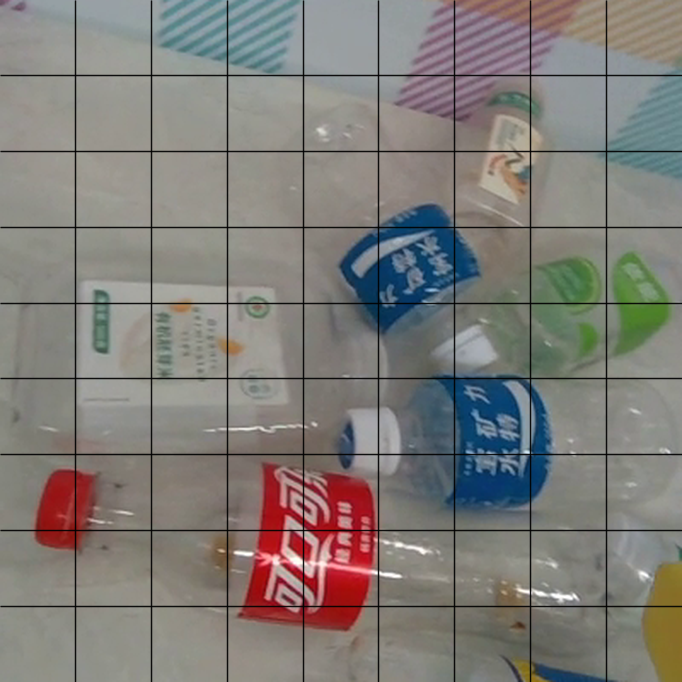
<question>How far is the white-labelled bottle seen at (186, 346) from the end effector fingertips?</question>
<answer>0.204m</answer>
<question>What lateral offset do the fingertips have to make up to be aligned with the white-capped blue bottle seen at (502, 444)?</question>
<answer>0.086m right</answer>
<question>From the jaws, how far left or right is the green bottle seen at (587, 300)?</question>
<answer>0.151m right</answer>
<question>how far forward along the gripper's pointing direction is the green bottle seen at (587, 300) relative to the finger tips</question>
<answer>0.262m</answer>
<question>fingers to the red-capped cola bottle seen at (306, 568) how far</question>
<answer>0.159m</answer>
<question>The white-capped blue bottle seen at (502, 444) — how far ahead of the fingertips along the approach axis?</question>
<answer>0.174m</answer>
